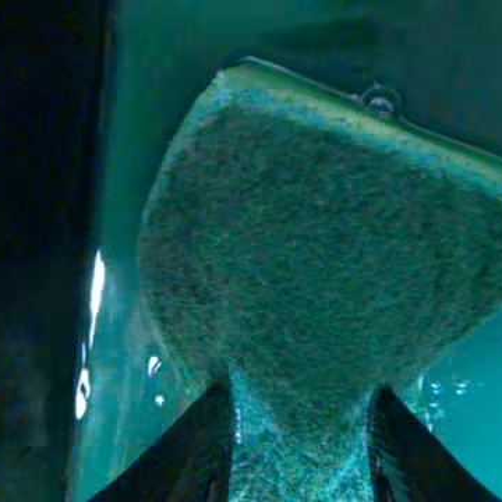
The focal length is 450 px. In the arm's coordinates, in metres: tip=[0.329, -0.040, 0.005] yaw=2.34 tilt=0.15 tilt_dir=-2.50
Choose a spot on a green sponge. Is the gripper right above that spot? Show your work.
Green sponge: pixel (346, 234)
Where the gripper would land: (293, 411)
Gap right in the picture ≈ 0.009 m
Gap up in the picture ≈ 0.040 m
Picture right, in the arm's axes = (cos(yaw), sin(yaw)) = (cos(2.34), sin(2.34)) = (-0.696, 0.718)
Picture up, in the arm's axes = (-sin(yaw), cos(yaw)) = (-0.718, -0.696)
Move = gap right × picture right + gap up × picture up = 0.009 × (-0.696, 0.718) + 0.040 × (-0.718, -0.696) = (-0.035, -0.021) m
Target = tip + move = (0.329, -0.040) + (-0.035, -0.021) = (0.294, -0.061) m
Distance to move = √((-0.035)² + (-0.021)²) = 0.041 m
Lined up (within 0.02 m)? 0.041 ≥ 0.02, so no
